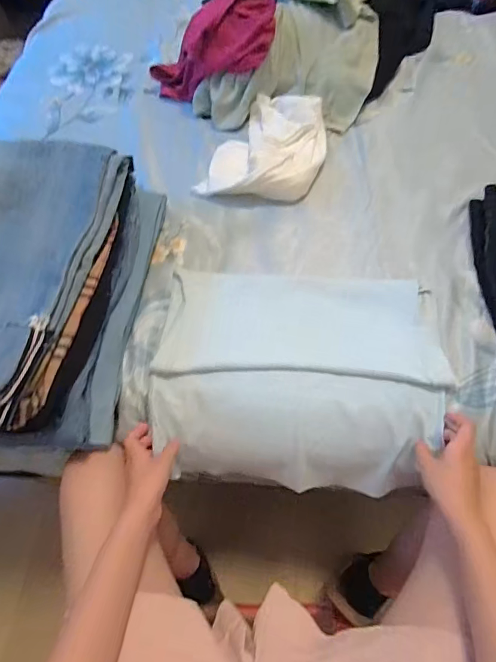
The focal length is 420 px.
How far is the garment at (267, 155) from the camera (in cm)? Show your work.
Edges: (193, 190), (320, 100)
True size: about 30.6 cm
Apparent size = sqrt((320 - 193)^2 + (190 - 100)^2) = 156 px
Distance from the camera = focal length * true size / apparent size = 420 * 30.6 / 156 = 82.4 cm
